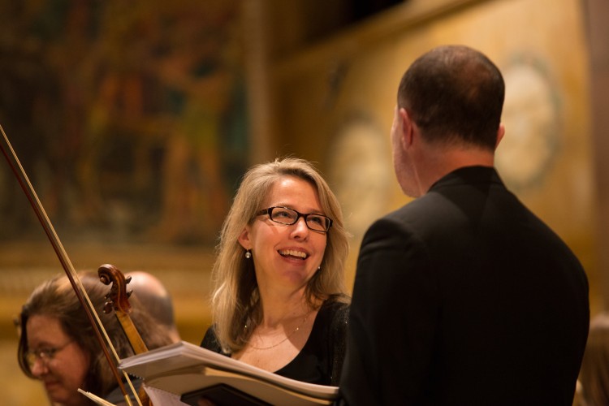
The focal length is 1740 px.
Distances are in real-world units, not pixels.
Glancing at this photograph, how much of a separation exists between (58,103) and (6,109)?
113 cm

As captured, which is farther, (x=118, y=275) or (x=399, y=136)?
(x=118, y=275)

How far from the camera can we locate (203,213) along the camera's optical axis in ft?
82.7

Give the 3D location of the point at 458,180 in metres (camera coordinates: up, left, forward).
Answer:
(0.06, -0.41, 4.58)

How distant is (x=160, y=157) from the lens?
81.0ft

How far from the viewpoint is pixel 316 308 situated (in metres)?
6.15

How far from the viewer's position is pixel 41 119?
74.4 ft

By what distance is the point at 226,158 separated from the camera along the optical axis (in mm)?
25781

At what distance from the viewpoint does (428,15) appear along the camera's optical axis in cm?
2106

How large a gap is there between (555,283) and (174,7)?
69.7 feet

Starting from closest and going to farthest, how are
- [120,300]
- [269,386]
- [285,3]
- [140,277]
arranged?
[269,386]
[120,300]
[140,277]
[285,3]

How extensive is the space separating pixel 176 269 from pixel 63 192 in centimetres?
220

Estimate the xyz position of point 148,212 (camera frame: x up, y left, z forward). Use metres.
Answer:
(-0.13, 2.18, 24.23)

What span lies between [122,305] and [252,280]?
1151mm

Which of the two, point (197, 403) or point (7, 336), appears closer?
point (197, 403)

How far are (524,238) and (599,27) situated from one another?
1027cm

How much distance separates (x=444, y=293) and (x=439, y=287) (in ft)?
0.06

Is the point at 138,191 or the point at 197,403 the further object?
the point at 138,191

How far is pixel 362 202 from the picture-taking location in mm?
22937

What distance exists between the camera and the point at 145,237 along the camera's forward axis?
24000mm

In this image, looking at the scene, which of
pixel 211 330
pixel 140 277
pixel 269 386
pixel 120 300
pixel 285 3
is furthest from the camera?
pixel 285 3

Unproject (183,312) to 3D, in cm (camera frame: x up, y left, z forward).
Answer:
(-147, 163, 2337)

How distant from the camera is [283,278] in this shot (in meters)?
6.19
